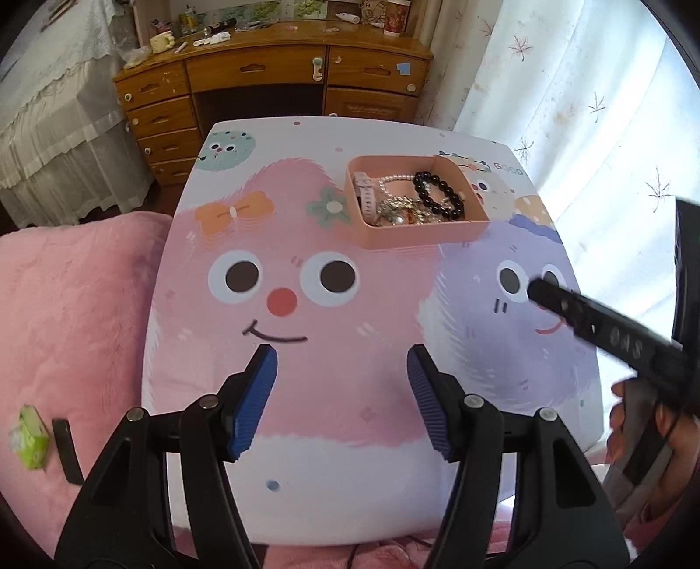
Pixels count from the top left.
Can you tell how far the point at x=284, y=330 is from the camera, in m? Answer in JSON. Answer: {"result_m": 0.294}
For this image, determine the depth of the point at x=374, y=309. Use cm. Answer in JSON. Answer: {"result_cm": 31.6}
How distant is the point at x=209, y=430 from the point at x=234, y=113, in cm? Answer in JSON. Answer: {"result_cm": 113.4}
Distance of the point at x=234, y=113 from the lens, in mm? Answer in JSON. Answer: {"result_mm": 868}
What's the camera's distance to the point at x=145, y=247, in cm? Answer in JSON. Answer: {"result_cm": 50.6}
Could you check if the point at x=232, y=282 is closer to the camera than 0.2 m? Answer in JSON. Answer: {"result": false}
